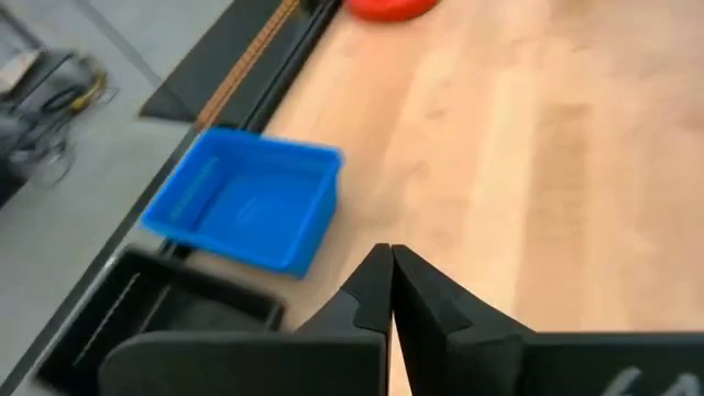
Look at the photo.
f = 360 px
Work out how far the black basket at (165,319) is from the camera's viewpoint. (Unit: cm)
About 31.2 centimetres
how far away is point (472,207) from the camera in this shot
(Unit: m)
About 0.322 metres
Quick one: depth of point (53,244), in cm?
About 149.6 centimetres
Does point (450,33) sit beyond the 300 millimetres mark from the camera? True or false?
True
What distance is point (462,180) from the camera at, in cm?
About 34.0 centimetres
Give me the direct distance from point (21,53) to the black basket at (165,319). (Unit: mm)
About 2815 millimetres
